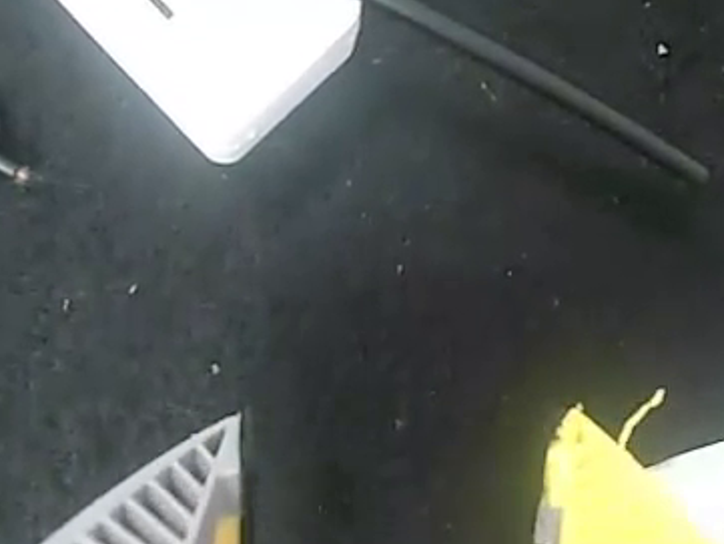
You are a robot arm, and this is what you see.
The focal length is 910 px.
depth from camera for the surface at 229,183
A: 8 cm
B: 14 cm
B
Can you estimate how far the surface at 560,416 is from the surface at 588,219?
A: 3 cm
B: 2 cm
A
How far from the camera would you say the surface at 123,438 is?
A: 22 cm
B: 14 cm
B
please estimate depth for the surface at 353,131
A: 14 cm
B: 25 cm
A
